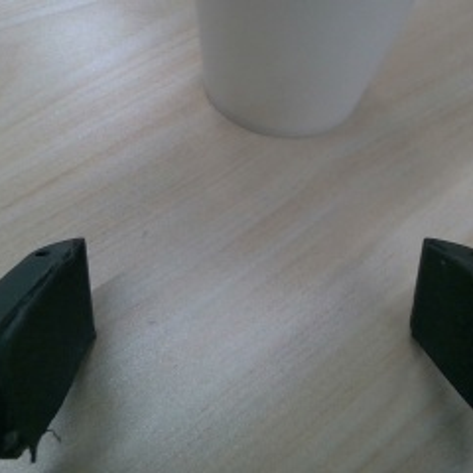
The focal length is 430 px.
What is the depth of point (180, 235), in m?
0.120
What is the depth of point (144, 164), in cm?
13.3
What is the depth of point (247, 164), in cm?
13.3
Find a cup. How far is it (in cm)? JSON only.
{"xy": [300, 60], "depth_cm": 11.1}
